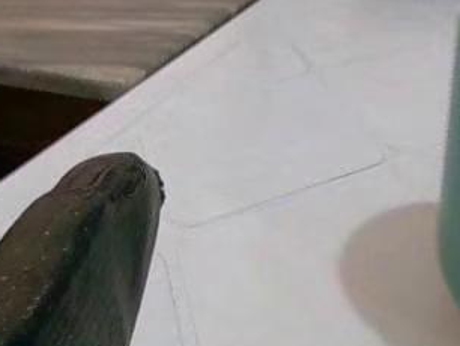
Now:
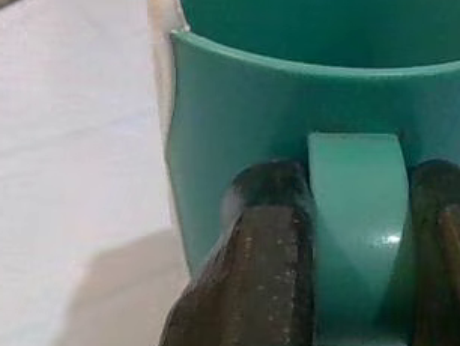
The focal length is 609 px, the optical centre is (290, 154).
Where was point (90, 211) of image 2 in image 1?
[336, 295]
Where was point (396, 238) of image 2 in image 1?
out of view
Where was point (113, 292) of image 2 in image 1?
out of view
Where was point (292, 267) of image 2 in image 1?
on the gripper
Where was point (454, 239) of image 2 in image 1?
on the gripper
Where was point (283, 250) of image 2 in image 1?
on the gripper
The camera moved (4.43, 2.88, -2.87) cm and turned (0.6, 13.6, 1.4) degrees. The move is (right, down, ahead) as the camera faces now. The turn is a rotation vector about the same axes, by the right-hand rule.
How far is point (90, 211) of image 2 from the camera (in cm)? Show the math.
Match in image 1: (336, 295)
Lens distortion: small
Without the rotation = (336, 295) rotated by (-0.6, -13.6, -1.4) degrees = (194, 304)
Disparity in x = 194 - 90 = 104 px
Pixels from centre = 194 - 290 = -96 px
Depth = (focal length · move right - pixels from centre · move ahead) / disparity = (609 · 4.43 - (-96) · (-2.87)) / 104 = (2697.87 - 275.52) / 104 = 2422.35 / 104 = 23.3 cm
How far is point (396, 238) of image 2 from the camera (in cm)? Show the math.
Match in image 1: out of view, so can't triangulate
Estimated depth ≈ 8.2 cm
